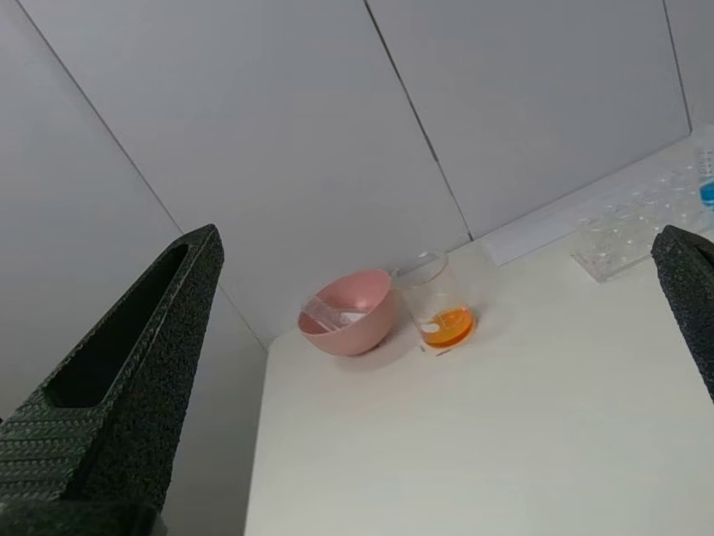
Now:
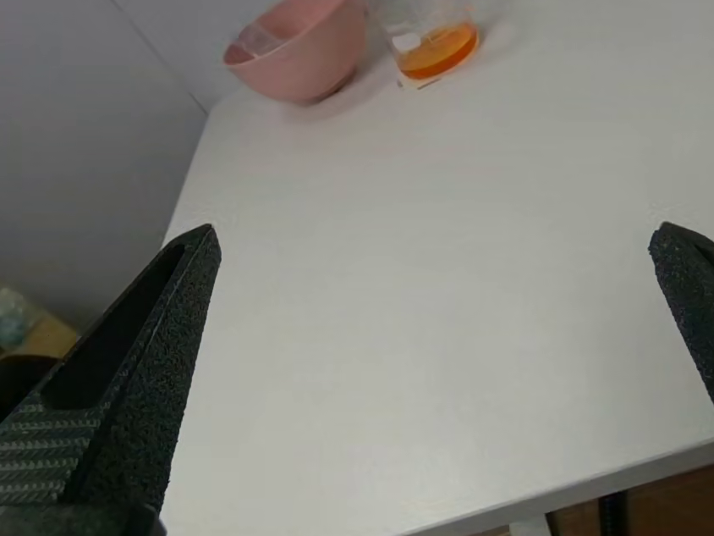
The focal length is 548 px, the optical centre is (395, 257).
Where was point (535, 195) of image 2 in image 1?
[522, 444]
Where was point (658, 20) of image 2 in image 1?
[583, 327]
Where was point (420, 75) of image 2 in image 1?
[438, 346]
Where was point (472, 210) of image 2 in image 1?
[485, 452]
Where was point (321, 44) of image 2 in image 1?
[370, 322]
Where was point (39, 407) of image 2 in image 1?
on the gripper
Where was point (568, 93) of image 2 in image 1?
[535, 373]
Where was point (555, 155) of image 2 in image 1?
[531, 417]
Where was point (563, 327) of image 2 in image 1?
[546, 532]
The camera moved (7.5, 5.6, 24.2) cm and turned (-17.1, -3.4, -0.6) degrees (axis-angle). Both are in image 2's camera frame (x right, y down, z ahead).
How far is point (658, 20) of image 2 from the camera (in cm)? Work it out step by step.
Match in image 1: (583, 327)
Lens distortion: small
Corrected for the turn = (583, 327) rotated by (17.1, 3.4, 0.6) degrees = (622, 164)
Parallax in y = 164 - 20 = 144 px
Pixels from centre = 164 - 257 = -93 px
Depth = (focal length × move down - pixels from centre × move ahead) / parallax = (548 × 5.6 - (-93) × 24.2) / 144 = (3068.8 - (-2250.6)) / 144 = 5319.4 / 144 = 36.9 cm
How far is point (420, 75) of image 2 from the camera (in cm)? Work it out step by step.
Match in image 1: (438, 346)
Lens distortion: small
Corrected for the turn = (438, 346) rotated by (17.1, 3.4, 0.6) degrees = (471, 182)
Parallax in y = 182 - 75 = 107 px
Pixels from centre = 182 - 257 = -75 px
Depth = (focal length × move down - pixels from centre × move ahead) / parallax = (548 × 5.6 - (-75) × 24.2) / 107 = (3068.8 - (-1815)) / 107 = 4883.8 / 107 = 45.6 cm
